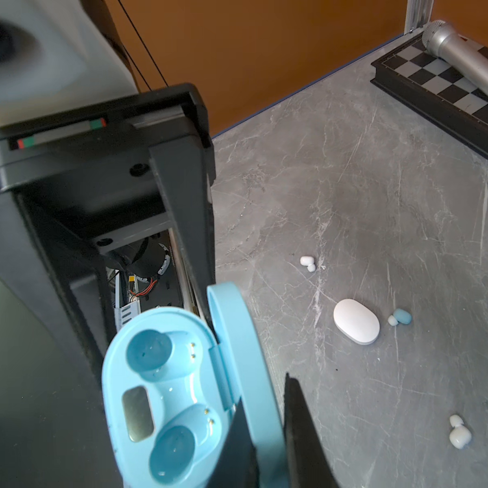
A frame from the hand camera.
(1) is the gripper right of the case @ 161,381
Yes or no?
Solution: Yes.
